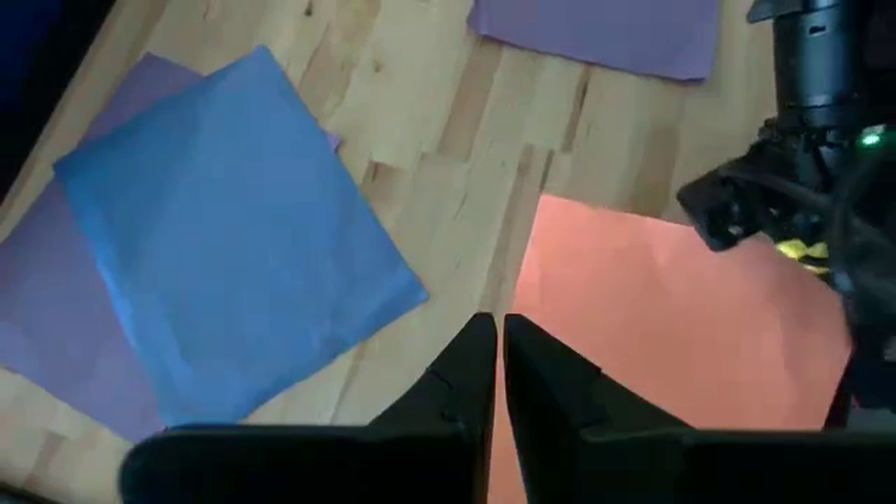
Without touching the camera, which way should the blue paper at 256,273 be moved sideways so that it's centred horizontally in the frame?
A) left
B) right
B
Is the blue paper at 256,273 thinner than 4.2 inches in width?
A) No
B) Yes
A
